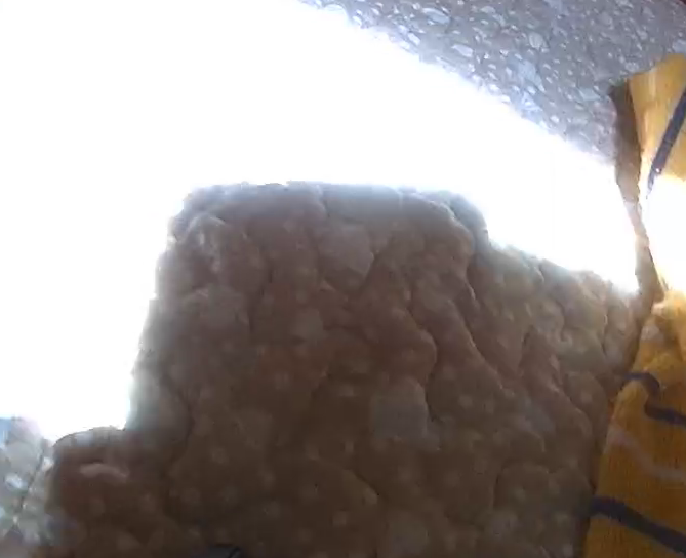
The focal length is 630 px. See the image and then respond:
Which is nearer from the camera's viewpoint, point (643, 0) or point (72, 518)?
point (72, 518)

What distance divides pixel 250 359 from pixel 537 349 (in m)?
0.077

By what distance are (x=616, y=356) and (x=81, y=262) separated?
0.147m

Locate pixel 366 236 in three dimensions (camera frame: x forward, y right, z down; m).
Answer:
(0.170, 0.006, -0.011)

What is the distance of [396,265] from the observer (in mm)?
167

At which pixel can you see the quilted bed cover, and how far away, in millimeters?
[324,473], 127 millimeters

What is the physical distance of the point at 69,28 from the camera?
191 millimetres

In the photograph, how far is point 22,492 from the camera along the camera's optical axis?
0.105 metres

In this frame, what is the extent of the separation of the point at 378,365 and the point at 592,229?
10.2 cm

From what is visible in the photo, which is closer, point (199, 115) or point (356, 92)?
point (199, 115)

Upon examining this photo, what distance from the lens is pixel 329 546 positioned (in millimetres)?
117

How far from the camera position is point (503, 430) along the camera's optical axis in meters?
0.145

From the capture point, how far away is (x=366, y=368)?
14.5 cm

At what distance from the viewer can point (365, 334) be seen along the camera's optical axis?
5.94 inches

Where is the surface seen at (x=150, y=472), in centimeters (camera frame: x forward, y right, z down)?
(11.6, -3.9, 3.6)

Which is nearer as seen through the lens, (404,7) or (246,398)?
(246,398)

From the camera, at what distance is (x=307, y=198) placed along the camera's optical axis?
172 mm

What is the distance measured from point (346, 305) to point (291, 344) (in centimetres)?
1.8
